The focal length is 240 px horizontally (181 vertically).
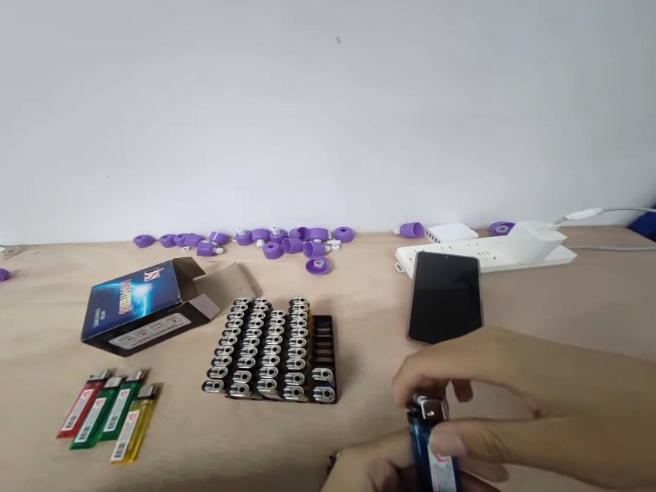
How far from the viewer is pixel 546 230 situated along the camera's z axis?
1.139ft

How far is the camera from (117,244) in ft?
1.708

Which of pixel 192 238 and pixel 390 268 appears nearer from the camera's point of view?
pixel 390 268

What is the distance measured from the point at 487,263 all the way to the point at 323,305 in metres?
0.254

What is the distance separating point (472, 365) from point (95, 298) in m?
0.429

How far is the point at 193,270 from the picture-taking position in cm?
40.6

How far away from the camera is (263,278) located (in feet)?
1.352

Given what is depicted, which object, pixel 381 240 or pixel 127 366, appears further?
pixel 381 240

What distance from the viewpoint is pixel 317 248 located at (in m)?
0.425

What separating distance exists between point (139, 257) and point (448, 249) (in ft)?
2.084

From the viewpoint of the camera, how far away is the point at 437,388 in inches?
7.32

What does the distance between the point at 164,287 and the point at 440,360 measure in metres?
0.329

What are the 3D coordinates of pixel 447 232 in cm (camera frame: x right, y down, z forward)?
(20.4, -3.2, 45.6)

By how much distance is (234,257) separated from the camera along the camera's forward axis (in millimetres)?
468

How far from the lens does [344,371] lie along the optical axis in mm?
289

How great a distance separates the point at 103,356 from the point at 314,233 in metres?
0.419

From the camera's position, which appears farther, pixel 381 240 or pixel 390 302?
pixel 381 240

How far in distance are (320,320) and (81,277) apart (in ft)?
1.811

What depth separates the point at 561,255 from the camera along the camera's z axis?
1.309ft

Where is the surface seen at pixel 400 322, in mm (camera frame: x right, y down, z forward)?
(89, 130, 329)

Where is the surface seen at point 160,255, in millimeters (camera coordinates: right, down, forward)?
(-389, 30, 506)
